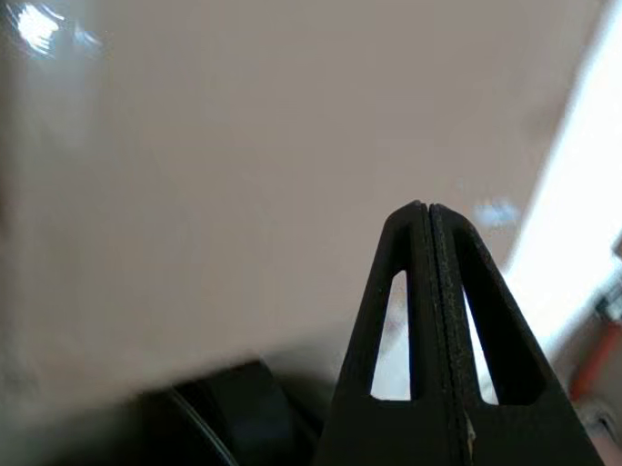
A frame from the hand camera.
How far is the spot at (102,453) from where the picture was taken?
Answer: about 50 cm
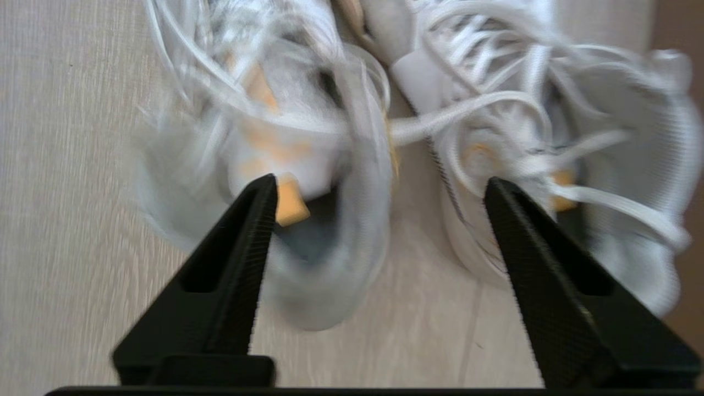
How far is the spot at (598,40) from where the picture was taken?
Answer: about 21 cm
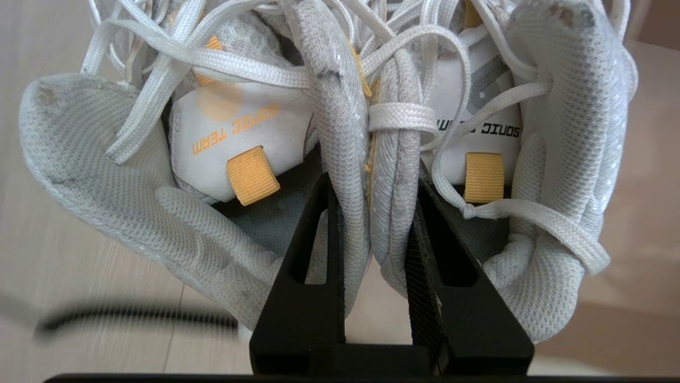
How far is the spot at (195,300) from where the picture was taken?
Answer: about 40 cm
